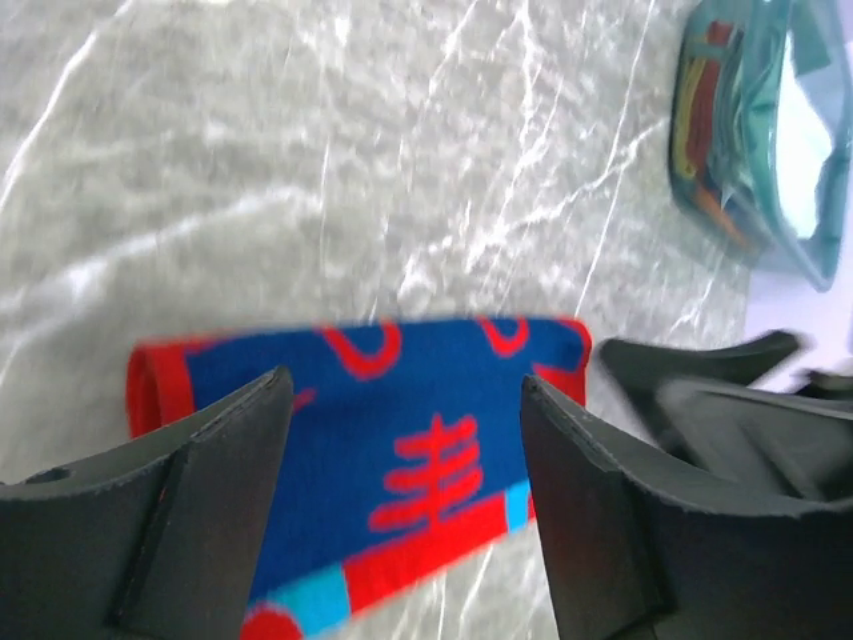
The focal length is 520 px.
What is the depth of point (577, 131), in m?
0.34
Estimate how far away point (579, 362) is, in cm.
32.2
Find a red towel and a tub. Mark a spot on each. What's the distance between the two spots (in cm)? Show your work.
Red towel: pixel (360, 460), depth ≈ 21.8 cm
Tub: pixel (767, 174), depth ≈ 37.6 cm
Difference across the image ≈ 32.2 cm
Depth difference = 37.6 − 21.8 = 15.8 cm
Total distance = √(difference across the image² + depth difference²) = √(32.2² + 15.8²) = 35.9 cm
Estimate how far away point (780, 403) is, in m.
0.20
